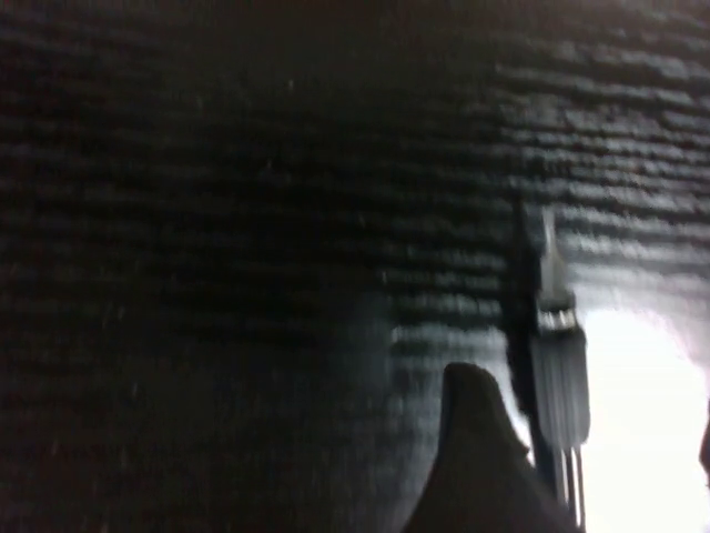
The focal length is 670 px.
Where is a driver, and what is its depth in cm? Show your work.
Location: (558, 356)
Edge pixels: (531, 368), (585, 365)
Apparent size = √((585 − 531)² + (368 − 365)²) = 54 px
True size ≈ 1.0 cm
Distance = focal length × true size ÷ apparent size = 670 × 1.0 ÷ 54 = 12.4 cm
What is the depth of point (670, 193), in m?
0.141
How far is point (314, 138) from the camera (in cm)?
12.5
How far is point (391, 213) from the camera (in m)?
0.130
